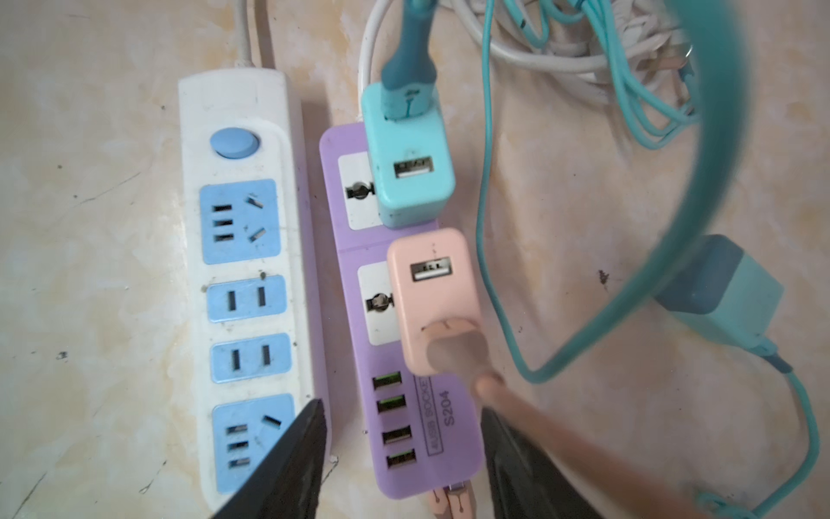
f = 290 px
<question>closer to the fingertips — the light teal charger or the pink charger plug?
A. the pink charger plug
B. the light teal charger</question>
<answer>A</answer>
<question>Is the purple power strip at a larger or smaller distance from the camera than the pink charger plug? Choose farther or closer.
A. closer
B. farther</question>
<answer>B</answer>
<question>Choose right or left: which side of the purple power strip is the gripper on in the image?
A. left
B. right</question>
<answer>B</answer>
